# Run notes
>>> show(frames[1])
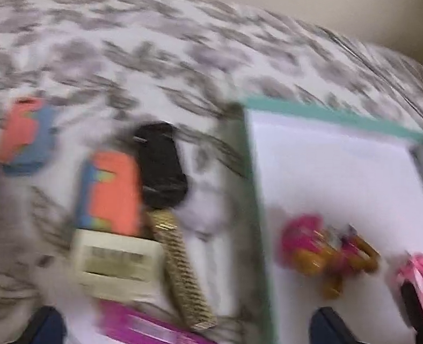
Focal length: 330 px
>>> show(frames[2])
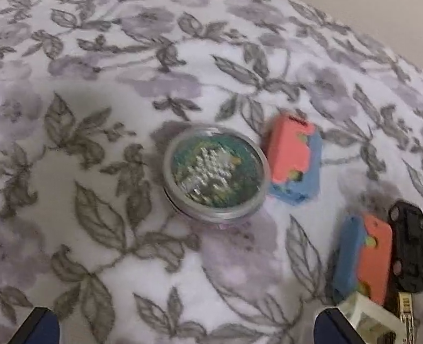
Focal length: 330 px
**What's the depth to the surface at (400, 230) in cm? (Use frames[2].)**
22

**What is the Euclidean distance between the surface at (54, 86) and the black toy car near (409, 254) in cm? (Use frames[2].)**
32

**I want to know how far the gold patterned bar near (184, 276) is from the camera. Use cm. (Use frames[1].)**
19

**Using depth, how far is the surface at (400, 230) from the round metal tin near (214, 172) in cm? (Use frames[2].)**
15

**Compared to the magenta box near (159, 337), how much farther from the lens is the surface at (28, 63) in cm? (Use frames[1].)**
15

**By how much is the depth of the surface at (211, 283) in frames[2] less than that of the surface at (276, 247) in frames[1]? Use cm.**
4

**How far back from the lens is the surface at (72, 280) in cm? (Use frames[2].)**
18

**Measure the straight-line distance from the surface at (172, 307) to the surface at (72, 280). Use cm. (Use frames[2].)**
7

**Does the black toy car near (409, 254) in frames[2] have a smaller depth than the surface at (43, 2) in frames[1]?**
Yes.

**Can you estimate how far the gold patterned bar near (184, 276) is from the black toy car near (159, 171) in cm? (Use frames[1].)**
8

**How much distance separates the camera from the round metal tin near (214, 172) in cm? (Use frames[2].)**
21

